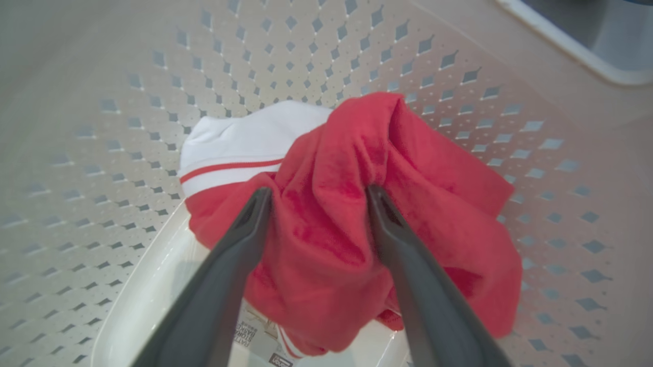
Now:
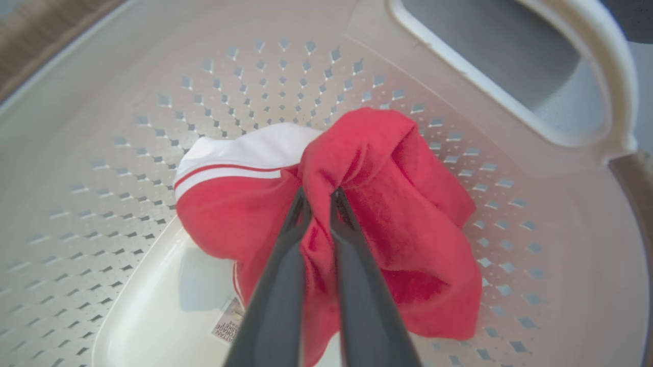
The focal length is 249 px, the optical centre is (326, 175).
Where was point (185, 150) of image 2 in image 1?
[186, 128]
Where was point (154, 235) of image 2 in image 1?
[155, 228]
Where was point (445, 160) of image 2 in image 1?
[477, 126]
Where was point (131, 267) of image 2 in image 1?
[131, 264]
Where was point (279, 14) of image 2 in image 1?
out of view
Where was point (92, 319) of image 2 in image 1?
[89, 322]
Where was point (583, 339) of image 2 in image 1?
out of view
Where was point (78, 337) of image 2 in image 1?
[74, 343]
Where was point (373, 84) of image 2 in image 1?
[394, 40]
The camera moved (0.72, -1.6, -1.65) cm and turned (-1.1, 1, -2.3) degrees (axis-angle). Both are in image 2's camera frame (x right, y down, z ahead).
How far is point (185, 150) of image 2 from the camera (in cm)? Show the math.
Same point in image 1: (186, 128)
Lens distortion: small
Without the rotation = (186, 128) rotated by (1.1, -1, 2.3) degrees = (182, 117)
Disparity in y = 117 - 150 = -33 px
Pixels from centre = 117 - 175 = -58 px
Depth = (focal length × move down - pixels from centre × move ahead) / disparity = (249 × (-1.6) - (-58) × (-1.65)) / (-33) = (-398.4 - 95.7) / (-33) = -494.1 / (-33) = 15.0 cm
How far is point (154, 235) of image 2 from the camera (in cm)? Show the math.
Same point in image 1: (155, 228)
Lens distortion: small
Without the rotation = (155, 228) rotated by (1.1, -1, 2.3) degrees = (147, 217)
Disparity in y = 217 - 235 = -18 px
Pixels from centre = 217 - 175 = 42 px
Depth = (focal length × move down - pixels from centre × move ahead) / disparity = (249 × (-1.6) - 42 × (-1.65)) / (-18) = (-398.4 - (-69.3)) / (-18) = -329.1 / (-18) = 18.3 cm
